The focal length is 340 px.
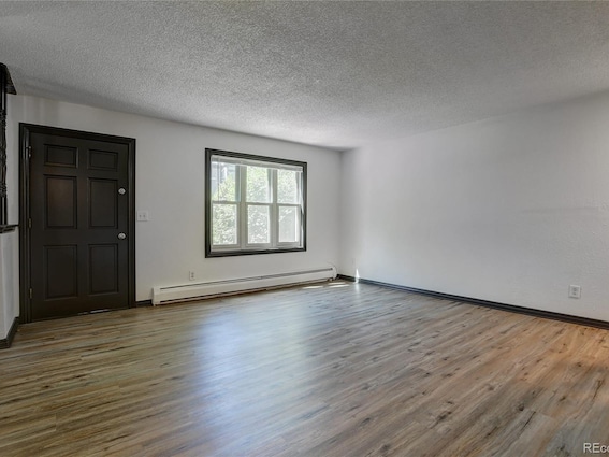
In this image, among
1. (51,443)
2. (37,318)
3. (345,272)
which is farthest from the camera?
(345,272)

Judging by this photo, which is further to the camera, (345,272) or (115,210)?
(345,272)

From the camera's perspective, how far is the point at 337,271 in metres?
6.58

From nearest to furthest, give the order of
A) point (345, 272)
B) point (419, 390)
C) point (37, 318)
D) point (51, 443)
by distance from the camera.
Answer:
point (51, 443), point (419, 390), point (37, 318), point (345, 272)

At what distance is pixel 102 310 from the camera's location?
13.5ft

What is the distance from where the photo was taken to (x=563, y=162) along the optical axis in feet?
12.3

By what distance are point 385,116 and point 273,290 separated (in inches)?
121

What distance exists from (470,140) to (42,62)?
4.82m

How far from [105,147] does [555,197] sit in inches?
211

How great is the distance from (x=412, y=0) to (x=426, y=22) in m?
0.27

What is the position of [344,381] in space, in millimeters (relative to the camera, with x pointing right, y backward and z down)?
(277, -2328, 1061)

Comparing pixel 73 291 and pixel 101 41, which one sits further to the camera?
pixel 73 291

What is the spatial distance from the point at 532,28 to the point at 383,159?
3.39 m

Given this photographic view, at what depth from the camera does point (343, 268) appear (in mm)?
6517

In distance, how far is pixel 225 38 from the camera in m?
2.48

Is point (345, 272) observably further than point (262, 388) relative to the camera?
Yes

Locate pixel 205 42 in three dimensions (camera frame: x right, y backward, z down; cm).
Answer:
(-74, -254, -140)

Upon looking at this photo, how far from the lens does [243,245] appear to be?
210 inches

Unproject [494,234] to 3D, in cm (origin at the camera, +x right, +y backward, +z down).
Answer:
(247, -433, 8)

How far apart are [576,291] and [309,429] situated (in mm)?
3518

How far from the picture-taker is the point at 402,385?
2260mm

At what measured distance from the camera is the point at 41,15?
2267 mm

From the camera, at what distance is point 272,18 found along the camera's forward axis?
2240 mm
